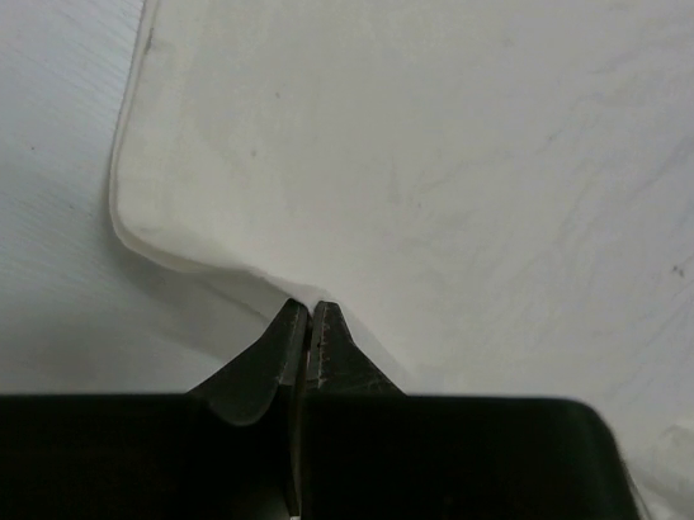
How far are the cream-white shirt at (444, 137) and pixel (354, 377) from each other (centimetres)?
Just about 22.0 cm.

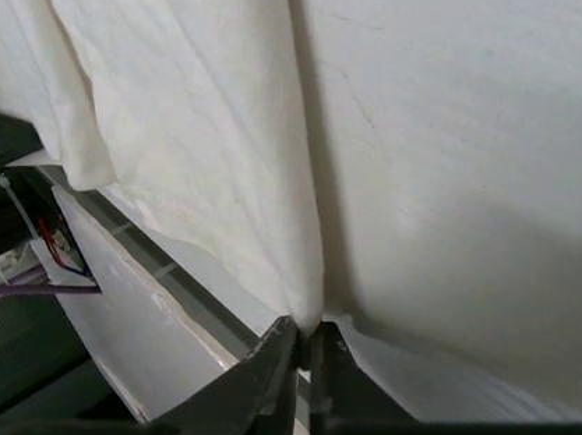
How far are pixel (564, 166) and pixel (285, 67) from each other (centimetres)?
Just about 6.0 cm.

